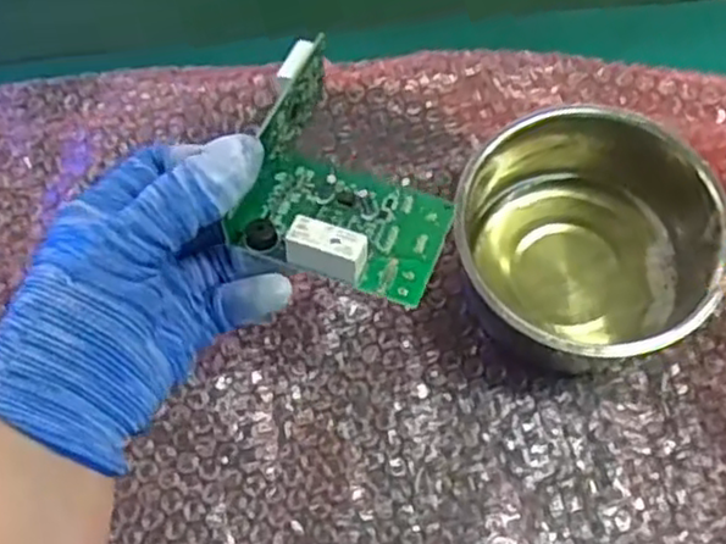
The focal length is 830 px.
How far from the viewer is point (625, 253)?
0.433 m

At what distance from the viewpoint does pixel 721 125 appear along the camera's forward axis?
43.7 centimetres

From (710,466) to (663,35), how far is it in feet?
0.892

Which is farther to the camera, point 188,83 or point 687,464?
point 188,83

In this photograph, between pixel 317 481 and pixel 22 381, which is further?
pixel 317 481

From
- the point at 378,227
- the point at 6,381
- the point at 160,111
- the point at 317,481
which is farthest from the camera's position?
the point at 160,111

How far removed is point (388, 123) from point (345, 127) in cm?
2.3

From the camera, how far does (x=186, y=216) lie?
0.946 feet

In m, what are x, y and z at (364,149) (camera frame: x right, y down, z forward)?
(0.001, -0.068, 0.456)

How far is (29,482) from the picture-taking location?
265mm

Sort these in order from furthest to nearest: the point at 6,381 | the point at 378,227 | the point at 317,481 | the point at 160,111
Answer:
the point at 160,111
the point at 317,481
the point at 378,227
the point at 6,381

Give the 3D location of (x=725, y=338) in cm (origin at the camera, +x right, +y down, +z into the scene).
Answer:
(18.4, 3.4, 42.2)

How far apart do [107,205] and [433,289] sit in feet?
0.609

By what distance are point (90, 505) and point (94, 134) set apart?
244 millimetres

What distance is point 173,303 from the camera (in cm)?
33.0

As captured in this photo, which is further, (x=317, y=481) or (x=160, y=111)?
(x=160, y=111)

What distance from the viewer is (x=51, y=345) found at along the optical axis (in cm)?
27.4

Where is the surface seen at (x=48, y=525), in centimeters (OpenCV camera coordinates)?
(-10.2, 8.2, 26.8)

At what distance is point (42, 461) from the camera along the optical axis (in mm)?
268

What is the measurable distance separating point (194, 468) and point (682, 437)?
0.780ft

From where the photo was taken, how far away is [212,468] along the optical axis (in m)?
0.402

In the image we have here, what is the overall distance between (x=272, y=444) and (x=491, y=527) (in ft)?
0.367

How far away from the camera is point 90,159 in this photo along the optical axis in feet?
1.490
